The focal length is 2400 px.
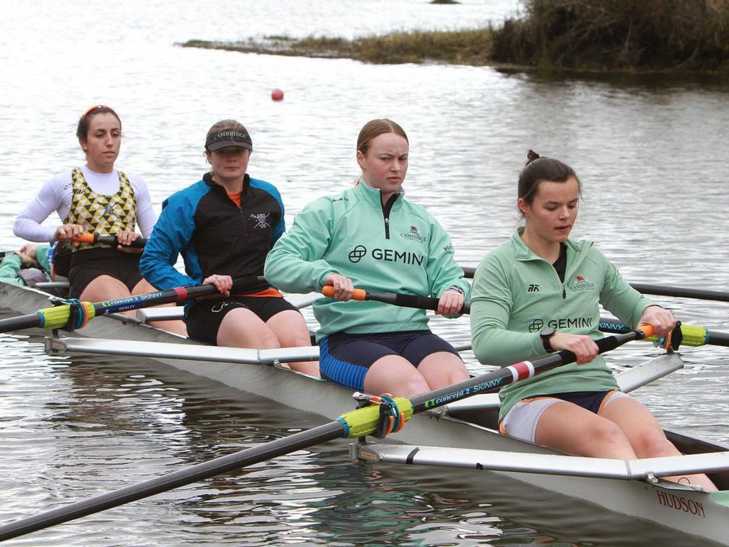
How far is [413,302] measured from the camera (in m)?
11.9

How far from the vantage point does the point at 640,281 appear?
68.3ft

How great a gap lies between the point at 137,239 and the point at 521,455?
22.0ft

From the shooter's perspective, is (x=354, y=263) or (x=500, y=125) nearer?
(x=354, y=263)

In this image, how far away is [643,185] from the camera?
32457 millimetres

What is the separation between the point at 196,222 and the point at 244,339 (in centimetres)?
75

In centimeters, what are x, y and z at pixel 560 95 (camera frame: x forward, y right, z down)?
(5402, 441, -400)

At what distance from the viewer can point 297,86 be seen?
2337 inches

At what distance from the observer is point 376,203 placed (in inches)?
478

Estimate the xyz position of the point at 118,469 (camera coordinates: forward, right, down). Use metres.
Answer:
(12.00, -1.23, 0.98)

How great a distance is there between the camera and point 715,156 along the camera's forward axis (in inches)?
1487

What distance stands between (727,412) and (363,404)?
4.56 meters

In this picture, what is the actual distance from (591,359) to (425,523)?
4.29ft

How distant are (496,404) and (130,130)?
32.1m

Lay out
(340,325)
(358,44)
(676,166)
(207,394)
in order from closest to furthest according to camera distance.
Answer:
(340,325) → (207,394) → (676,166) → (358,44)

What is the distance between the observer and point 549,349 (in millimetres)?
9787

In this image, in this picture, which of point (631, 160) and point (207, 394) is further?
point (631, 160)

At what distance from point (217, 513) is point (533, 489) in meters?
1.49

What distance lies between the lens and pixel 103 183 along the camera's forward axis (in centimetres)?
1657

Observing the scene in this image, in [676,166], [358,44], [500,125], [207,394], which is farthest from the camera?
[358,44]

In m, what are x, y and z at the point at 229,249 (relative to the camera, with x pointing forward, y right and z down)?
(14.35, -0.80, -0.15)

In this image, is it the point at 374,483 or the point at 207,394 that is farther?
the point at 207,394

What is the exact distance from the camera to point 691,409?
14.2m
